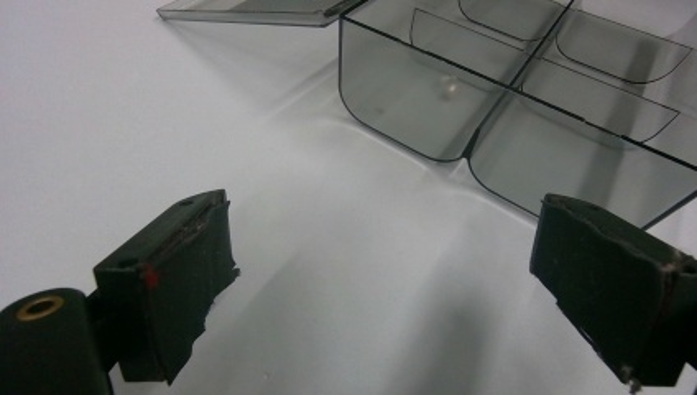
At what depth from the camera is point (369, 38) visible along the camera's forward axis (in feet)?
0.40

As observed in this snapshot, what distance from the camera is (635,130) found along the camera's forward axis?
16.6 centimetres

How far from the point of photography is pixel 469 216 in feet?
0.44

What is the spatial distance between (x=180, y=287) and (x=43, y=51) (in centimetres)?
18.8

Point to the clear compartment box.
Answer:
[525,106]

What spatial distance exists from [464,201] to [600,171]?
0.149 feet

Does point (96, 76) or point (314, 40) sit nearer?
point (96, 76)

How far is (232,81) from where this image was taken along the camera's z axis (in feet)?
0.57

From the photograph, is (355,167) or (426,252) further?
(355,167)

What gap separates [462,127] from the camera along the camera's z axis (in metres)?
0.13

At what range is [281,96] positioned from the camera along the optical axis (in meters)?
0.17

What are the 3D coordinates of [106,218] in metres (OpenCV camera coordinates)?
(-0.086, 0.007, 0.125)

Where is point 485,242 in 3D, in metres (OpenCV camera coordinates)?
(0.049, 0.016, 0.128)

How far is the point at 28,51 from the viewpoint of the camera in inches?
7.00

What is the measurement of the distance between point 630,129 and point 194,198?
191mm

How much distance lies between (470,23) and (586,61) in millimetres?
68

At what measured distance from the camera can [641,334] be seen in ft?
0.20

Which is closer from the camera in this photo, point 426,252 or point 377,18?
point 426,252
